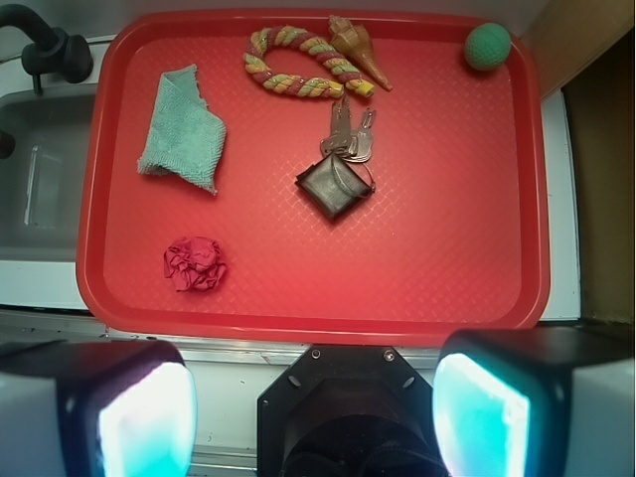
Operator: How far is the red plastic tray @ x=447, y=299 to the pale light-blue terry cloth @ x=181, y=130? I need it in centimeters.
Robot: 28.6 centimeters
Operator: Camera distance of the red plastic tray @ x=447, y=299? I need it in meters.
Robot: 0.286 meters
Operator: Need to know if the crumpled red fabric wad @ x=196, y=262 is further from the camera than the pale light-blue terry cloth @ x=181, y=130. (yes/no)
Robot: no
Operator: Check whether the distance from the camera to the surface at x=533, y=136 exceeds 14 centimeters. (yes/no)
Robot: yes
